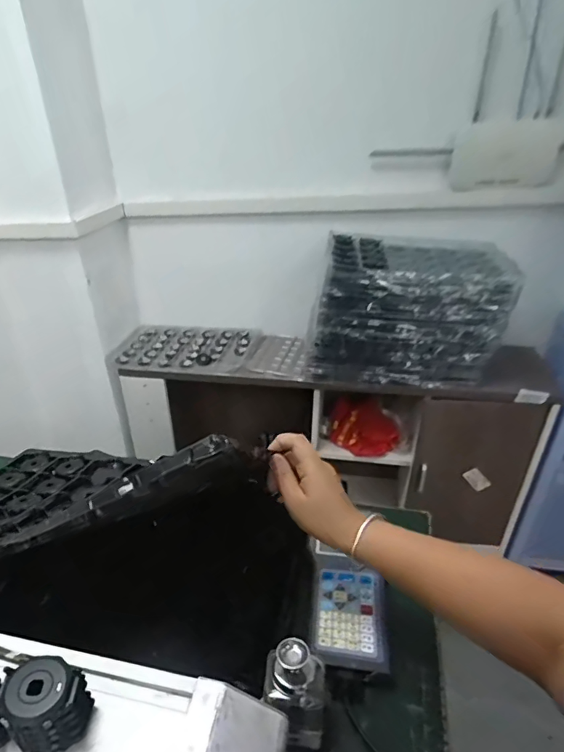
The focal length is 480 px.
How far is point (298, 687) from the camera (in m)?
0.417
